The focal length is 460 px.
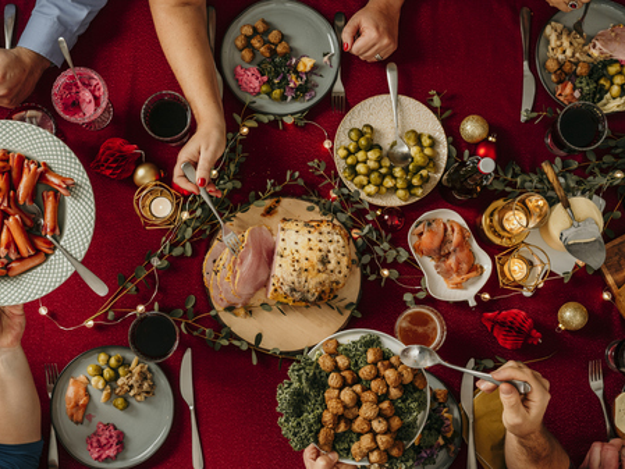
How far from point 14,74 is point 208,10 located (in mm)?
1011

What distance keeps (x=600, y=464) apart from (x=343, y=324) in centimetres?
136

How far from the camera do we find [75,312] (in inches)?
87.4

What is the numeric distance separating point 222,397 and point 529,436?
1.41 meters

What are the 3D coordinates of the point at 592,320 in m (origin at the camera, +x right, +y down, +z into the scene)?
(1.43, 0.44, 2.46)

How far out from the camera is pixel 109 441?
6.83 feet

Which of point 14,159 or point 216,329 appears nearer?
point 14,159

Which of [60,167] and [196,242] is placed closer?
[60,167]

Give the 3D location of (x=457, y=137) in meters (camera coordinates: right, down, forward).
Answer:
(0.77, -0.52, 2.50)

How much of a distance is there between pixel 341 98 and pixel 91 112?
1292 mm

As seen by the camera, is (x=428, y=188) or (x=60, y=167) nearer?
(x=60, y=167)

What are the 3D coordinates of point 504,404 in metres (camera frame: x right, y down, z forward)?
(0.81, 0.72, 2.01)

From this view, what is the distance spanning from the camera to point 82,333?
2216 mm

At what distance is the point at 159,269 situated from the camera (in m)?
2.28

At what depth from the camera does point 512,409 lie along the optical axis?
6.50 ft

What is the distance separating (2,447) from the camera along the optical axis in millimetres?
1937

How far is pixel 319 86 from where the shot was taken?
2391mm

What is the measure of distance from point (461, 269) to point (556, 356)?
727mm

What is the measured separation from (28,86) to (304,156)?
1453mm

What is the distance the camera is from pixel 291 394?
1.77 meters

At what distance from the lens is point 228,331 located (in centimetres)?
222
